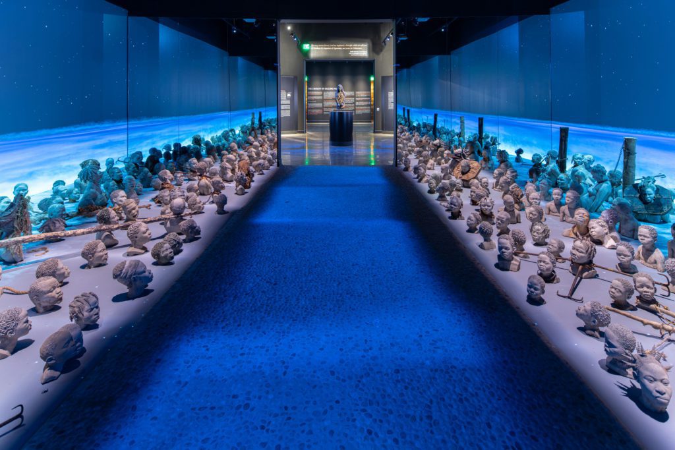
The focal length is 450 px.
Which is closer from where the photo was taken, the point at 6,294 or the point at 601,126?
the point at 6,294

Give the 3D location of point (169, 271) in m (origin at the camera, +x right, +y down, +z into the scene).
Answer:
(-1.21, 0.33, 3.25)

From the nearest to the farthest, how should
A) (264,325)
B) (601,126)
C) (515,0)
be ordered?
(264,325), (601,126), (515,0)

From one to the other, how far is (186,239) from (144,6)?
4.68 meters

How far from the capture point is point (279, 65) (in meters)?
8.19

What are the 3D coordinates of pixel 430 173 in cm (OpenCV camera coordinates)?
(163, -91, 794)

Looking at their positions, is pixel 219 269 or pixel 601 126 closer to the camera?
pixel 219 269

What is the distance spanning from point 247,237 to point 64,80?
10.3 feet

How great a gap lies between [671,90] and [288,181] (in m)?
4.85

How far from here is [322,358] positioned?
209cm

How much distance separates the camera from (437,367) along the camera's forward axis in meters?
2.02

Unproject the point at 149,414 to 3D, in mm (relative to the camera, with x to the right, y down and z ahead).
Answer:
(-710, 717, 1700)

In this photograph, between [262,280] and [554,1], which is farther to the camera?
[554,1]

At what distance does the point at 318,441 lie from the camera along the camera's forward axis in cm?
156

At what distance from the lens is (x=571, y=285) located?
2.93 metres

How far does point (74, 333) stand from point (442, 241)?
2.92m

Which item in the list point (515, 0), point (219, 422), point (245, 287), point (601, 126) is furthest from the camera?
point (515, 0)

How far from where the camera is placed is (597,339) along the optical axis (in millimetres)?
2215

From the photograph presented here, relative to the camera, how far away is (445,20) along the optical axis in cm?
845

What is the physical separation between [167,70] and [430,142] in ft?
17.5

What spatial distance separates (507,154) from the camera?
834 cm

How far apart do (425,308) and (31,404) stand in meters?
1.93

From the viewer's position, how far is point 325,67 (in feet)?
81.9
